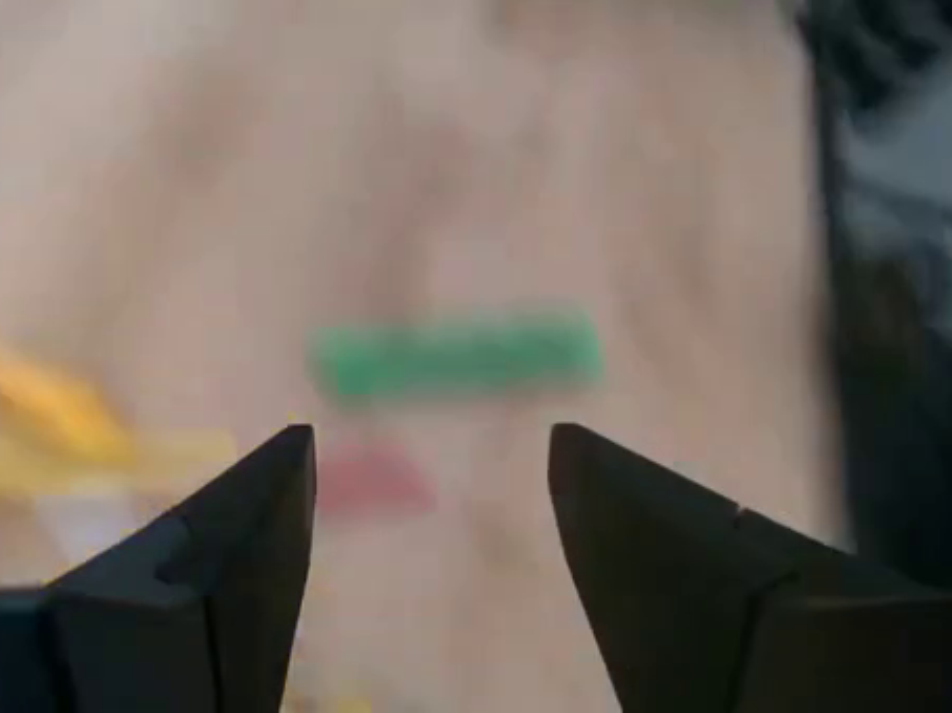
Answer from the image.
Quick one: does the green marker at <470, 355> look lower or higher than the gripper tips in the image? The green marker at <470, 355> is higher in the image.
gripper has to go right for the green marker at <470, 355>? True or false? true
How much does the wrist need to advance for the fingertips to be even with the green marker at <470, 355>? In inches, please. About 7.4 inches along the axis.
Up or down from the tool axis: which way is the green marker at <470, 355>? You'd move down.
